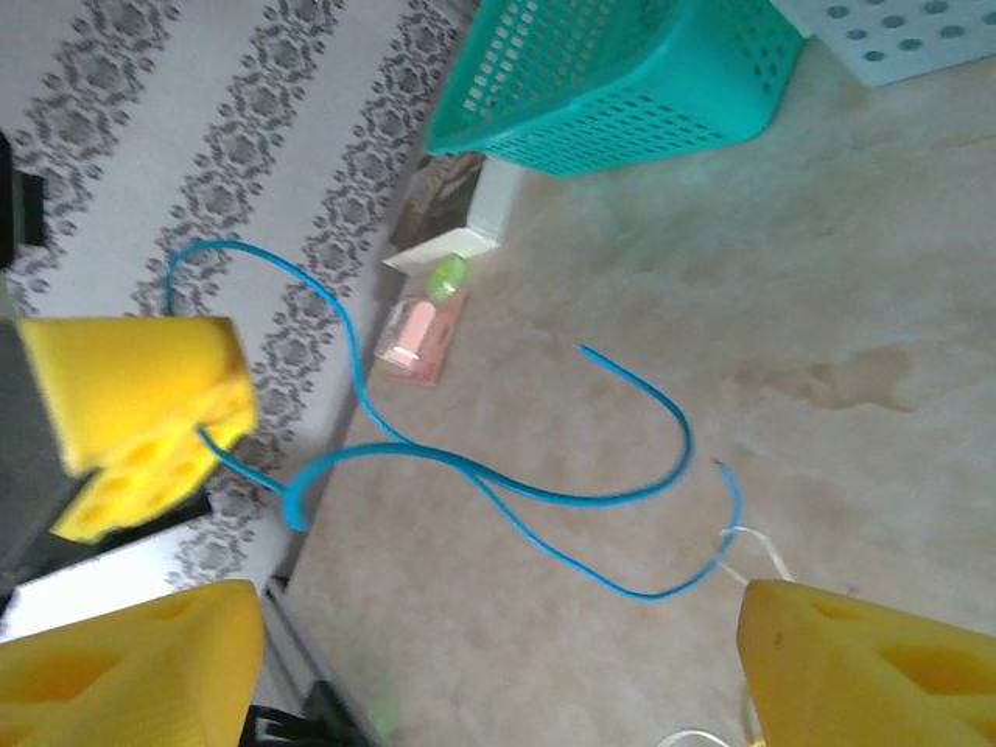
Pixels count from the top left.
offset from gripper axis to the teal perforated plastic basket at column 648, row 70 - Right: 2.5 in and up: 3.1 in.
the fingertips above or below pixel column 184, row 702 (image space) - Above.
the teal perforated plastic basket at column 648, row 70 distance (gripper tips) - 9.6 in.
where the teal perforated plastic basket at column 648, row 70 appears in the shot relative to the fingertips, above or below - Above.
